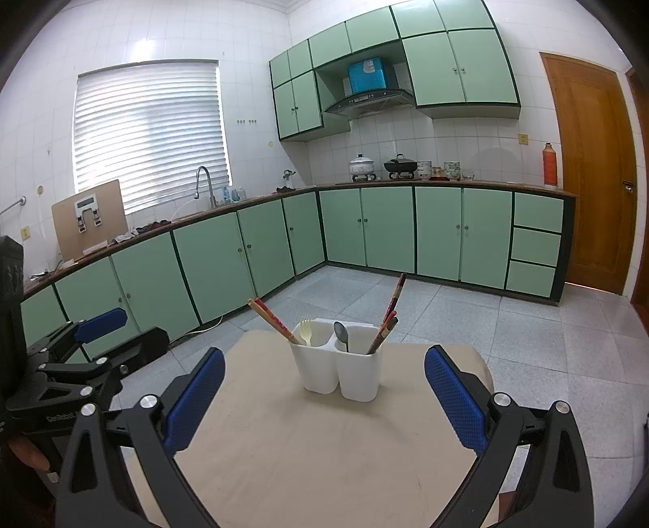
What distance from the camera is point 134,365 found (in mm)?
100

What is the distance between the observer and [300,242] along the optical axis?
221.1 cm

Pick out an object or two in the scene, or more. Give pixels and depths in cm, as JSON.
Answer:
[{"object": "pale fork", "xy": [305, 329], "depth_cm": 43.3}, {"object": "metal spoon", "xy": [342, 335], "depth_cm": 39.2}, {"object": "table", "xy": [316, 455], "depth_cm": 30.5}]

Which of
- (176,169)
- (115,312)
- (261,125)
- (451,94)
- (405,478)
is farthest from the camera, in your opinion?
(261,125)

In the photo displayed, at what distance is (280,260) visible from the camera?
2043 millimetres

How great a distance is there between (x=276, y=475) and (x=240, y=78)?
2.949m

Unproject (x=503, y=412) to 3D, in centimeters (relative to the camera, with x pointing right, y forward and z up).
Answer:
(6.2, 6.0, -4.7)

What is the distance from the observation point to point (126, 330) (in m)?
1.159

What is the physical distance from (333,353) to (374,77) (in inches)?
90.03

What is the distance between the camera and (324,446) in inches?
12.59

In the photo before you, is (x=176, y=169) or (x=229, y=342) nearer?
(x=229, y=342)

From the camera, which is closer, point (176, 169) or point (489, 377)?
point (489, 377)

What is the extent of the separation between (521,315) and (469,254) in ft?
1.888

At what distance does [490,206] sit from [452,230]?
1.137 feet

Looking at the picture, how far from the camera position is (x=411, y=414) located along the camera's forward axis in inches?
13.78

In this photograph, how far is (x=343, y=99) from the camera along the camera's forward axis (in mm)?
1750

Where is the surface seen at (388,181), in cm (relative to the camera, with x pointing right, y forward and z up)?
(49.9, 181.1, 74.1)

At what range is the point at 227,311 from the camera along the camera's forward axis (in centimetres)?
172.6
